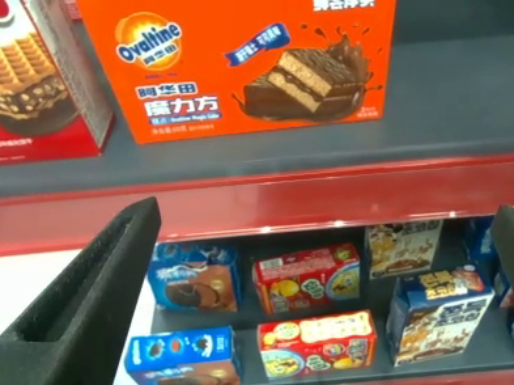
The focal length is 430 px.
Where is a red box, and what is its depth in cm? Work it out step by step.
Pixel: (308, 279)
Endpoints: (256, 289), (359, 269)
Apparent size = √((359 - 256)² + (289 - 269)²) = 105 px
Real size ≈ 14.2 cm
Depth = focal length × real size / apparent size = 430 × 14.2 / 105 = 58.2 cm
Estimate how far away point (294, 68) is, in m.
0.256
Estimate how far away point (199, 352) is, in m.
0.542
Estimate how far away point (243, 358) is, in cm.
59.8
